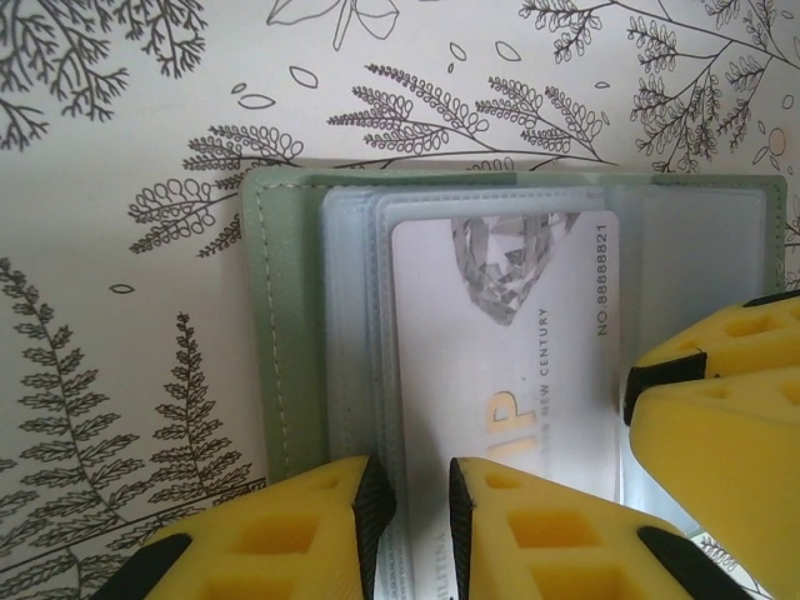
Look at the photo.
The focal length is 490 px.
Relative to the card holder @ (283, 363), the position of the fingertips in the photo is lower.
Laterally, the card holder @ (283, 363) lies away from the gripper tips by 2.4 cm to the left.
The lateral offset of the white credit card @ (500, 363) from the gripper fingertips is 1.8 cm to the right.
